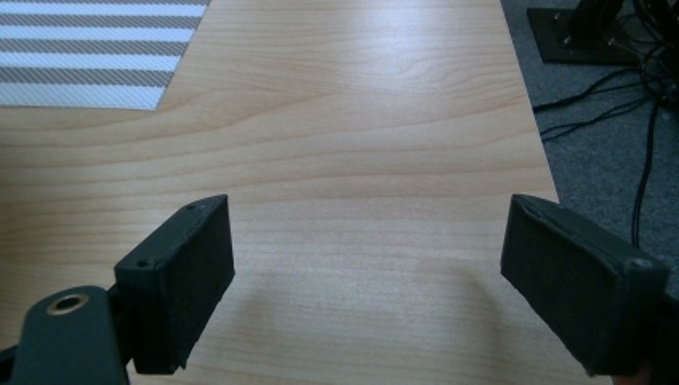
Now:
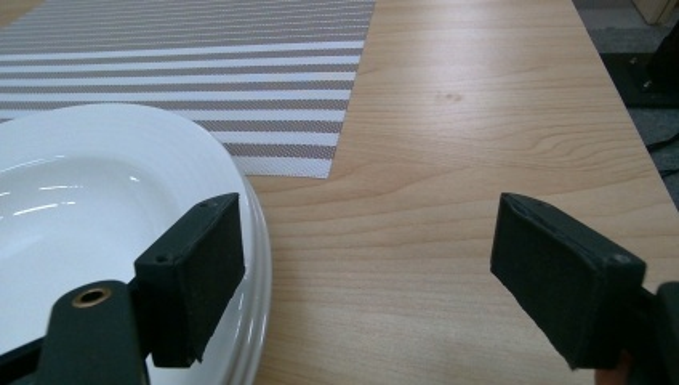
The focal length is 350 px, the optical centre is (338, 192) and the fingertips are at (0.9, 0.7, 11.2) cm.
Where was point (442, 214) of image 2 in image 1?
[286, 149]
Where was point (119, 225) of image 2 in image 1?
out of view
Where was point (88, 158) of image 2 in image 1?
out of view
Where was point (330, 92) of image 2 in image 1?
[177, 7]
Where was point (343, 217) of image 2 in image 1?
[164, 156]
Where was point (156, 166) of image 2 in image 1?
out of view
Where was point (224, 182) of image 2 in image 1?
out of view
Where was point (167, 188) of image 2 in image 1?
out of view
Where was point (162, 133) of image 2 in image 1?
out of view
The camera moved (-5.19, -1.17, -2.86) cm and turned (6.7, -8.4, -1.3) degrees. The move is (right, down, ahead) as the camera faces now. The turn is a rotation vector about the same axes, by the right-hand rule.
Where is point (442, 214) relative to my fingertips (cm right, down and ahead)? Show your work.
Same point in image 1: (286, 149)
Lens distortion: small
Without the rotation = (286, 149) rotated by (-6.7, 8.4, 1.3) degrees = (338, 190)
Disparity in x = 338 − 442 = -104 px
Pixels from centre = 338 − 338 = 0 px
Depth = (focal length × move right − pixels from centre × move ahead) / disparity = (350 × (-5.19) − 0 × (-2.86)) / (-104) = (-1816.5 − 0) / (-104) = -1816.5 / (-104) = 17.5 cm
Right of the camera = (x − centre x) × depth / focal length = (442 − 338) × 17.5 / 350 = 5.2 cm
Down from the camera = (y − centre y) × depth / focal length = (214 − 192) × 17.5 / 350 = 1.1 cm
Offset = (right, down, depth) − fingertips = (5.2, 1.1, 17.5) − (0.9, 0.7, 11.2) = (4.3, 0.4, 6.3) cm
Is that point where the fingertips would close? no
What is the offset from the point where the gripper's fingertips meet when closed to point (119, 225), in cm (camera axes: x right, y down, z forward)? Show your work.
Same point in image 1: out of view, so can't triangulate
Depth by eye ≈ 15.9 cm
Right of the camera ≈ -10.1 cm
Down from the camera ≈ 1.5 cm
Offset = (right, down, depth) − fingertips = (-10.1, 1.5, 15.9) − (0.9, 0.7, 11.2) = (-11.0, 0.8, 4.7) cm
Is that point where the fingertips would close? no
